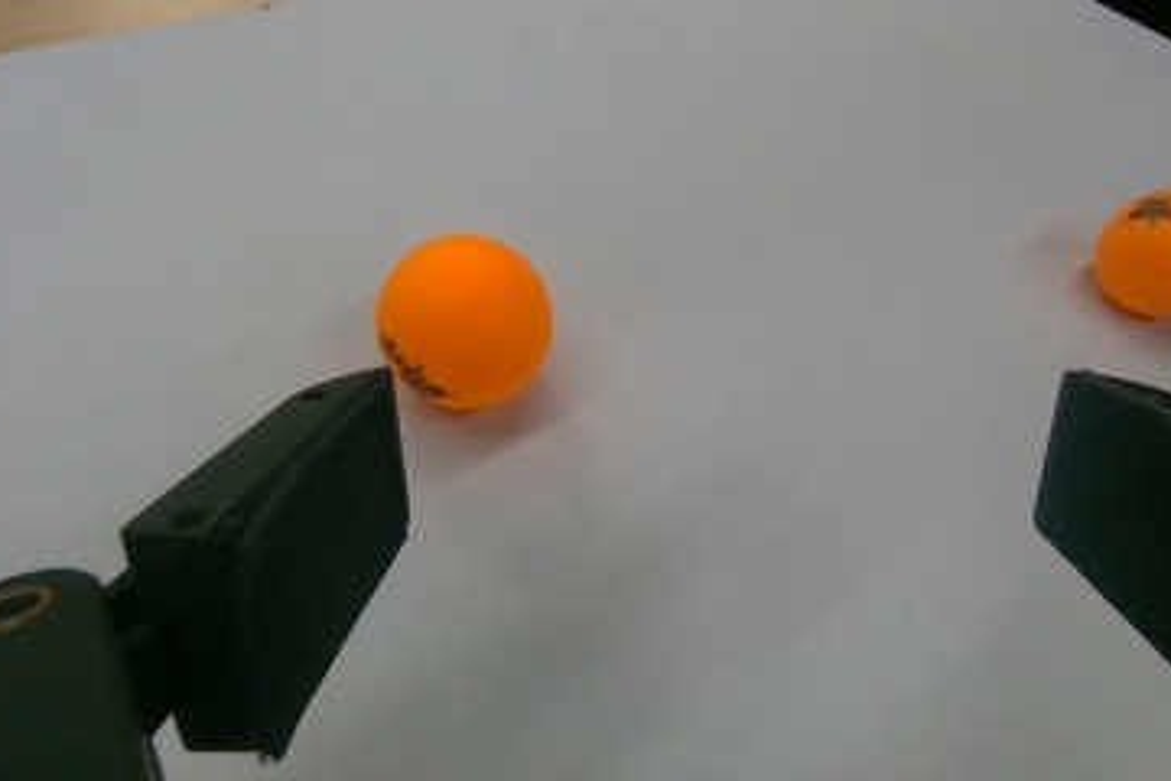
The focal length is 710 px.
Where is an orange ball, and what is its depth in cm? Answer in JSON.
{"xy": [463, 314], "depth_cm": 15.0}
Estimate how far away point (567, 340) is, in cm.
19.3
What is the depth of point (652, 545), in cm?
16.1
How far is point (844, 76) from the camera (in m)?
0.30
